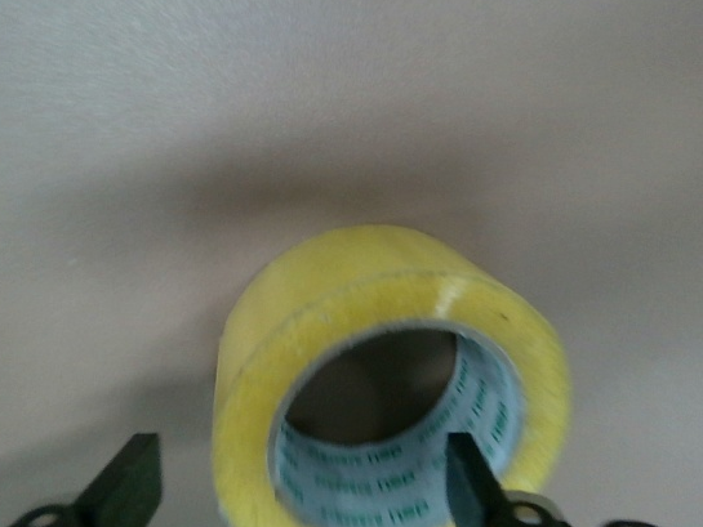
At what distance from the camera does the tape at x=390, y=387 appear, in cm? 19.8 cm
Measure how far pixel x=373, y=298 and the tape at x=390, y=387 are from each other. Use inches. 3.1 in
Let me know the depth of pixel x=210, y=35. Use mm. 146 mm
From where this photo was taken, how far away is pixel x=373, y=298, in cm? 13.1 cm
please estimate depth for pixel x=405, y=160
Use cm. 17.1 cm
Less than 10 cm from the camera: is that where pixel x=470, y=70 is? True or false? False
